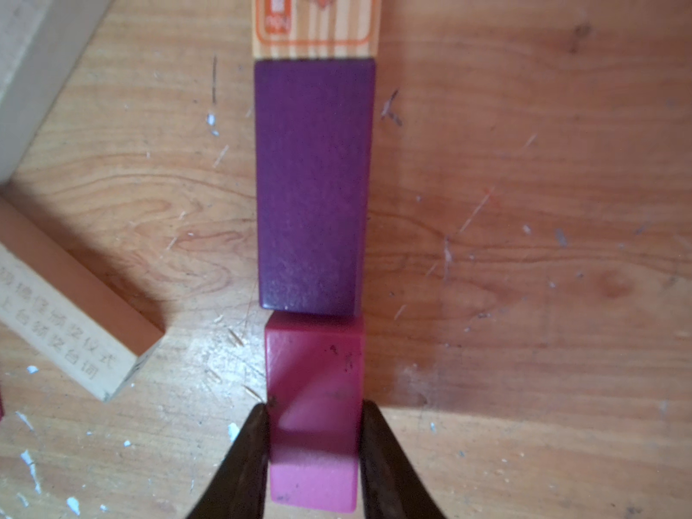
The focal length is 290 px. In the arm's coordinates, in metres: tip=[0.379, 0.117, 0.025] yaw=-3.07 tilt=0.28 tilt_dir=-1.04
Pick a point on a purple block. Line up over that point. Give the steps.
Purple block: at (313, 180)
Spot straight below the gripper: (317, 418)
Gap right in the image ≈ -0.001 m
Gap up in the image ≈ 0.071 m
Image right, in the arm's axes = (cos(yaw), sin(yaw)) = (cos(-3.07), sin(-3.07)) = (-0.997, -0.072)
Image up, in the arm's axes = (-sin(yaw), cos(yaw)) = (0.072, -0.997)
Move = gap right * image right + gap up * image up = -0.001 * (-0.997, -0.072) + 0.071 * (0.072, -0.997) = (0.006, -0.071) m
Goal = tip + move = (0.379, 0.117) + (0.006, -0.071) = (0.385, 0.046) m
Distance to move = sqrt(0.006^2 + (-0.071)^2) = 0.071 m
Already lined up (within 0.02 m)? 0.071 >= 0.02, so no
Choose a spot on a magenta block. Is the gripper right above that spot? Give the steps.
Magenta block: at (313, 359)
Spot straight below the gripper: (317, 418)
Gap right in the image ≈ 0.000 m
Gap up in the image ≈ 0.026 m
Image right, in the arm's axes = (cos(yaw), sin(yaw)) = (cos(-3.07), sin(-3.07)) = (-0.997, -0.072)
Image up, in the arm's axes = (-sin(yaw), cos(yaw)) = (0.072, -0.997)
Move = gap right * image right + gap up * image up = 0.000 * (-0.997, -0.072) + 0.026 * (0.072, -0.997) = (0.002, -0.026) m
Goal = tip + move = (0.379, 0.117) + (0.002, -0.026) = (0.381, 0.091) m
Distance to move = sqrt(0.002^2 + (-0.026)^2) = 0.026 m
Lined up (within 0.02 m)? 0.026 >= 0.02, so no
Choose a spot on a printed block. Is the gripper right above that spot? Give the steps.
Printed block: at (316, 31)
Spot straight below the gripper: (317, 418)
Gap right in the image ≈ -0.001 m
Gap up in the image ≈ 0.102 m
Image right, in the arm's axes = (cos(yaw), sin(yaw)) = (cos(-3.07), sin(-3.07)) = (-0.997, -0.072)
Image up, in the arm's axes = (-sin(yaw), cos(yaw)) = (0.072, -0.997)
Move = gap right * image right + gap up * image up = -0.001 * (-0.997, -0.072) + 0.102 * (0.072, -0.997) = (0.008, -0.102) m
Goal = tip + move = (0.379, 0.117) + (0.008, -0.102) = (0.387, 0.015) m
Distance to move = sqrt(0.008^2 + (-0.102)^2) = 0.102 m
Lined up (within 0.02 m)? 0.102 >= 0.02, so no
